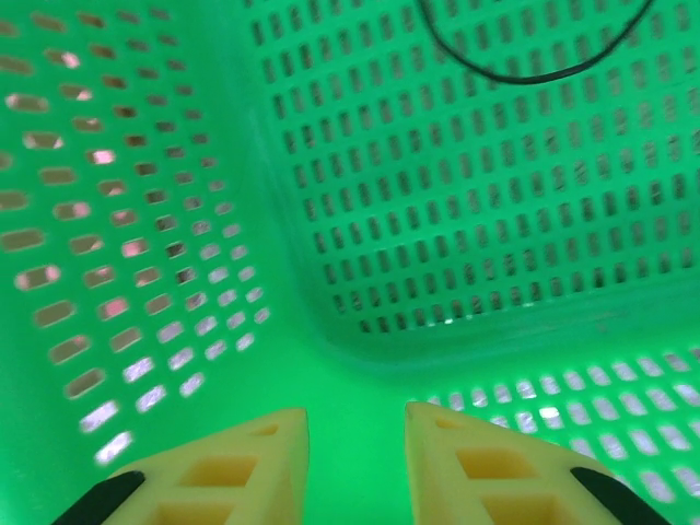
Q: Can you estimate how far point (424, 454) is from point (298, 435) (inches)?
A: 1 in
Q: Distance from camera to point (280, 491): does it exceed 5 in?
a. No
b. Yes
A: a. No
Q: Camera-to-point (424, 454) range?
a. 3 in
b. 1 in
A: a. 3 in
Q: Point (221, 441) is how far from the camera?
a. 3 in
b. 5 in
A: a. 3 in
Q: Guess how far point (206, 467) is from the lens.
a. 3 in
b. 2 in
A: a. 3 in
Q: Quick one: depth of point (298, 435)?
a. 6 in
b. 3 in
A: b. 3 in
